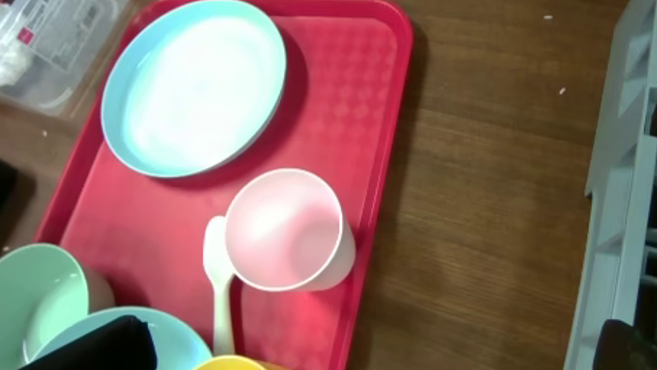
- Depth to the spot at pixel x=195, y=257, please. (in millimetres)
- 395 millimetres
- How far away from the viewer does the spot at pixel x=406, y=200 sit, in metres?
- 0.359 metres
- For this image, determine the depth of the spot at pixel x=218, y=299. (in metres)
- 0.364 metres
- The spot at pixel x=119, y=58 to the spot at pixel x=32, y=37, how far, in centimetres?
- 7.1 centimetres
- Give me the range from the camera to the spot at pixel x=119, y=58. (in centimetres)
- 46.8 centimetres
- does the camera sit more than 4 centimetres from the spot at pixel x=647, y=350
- yes
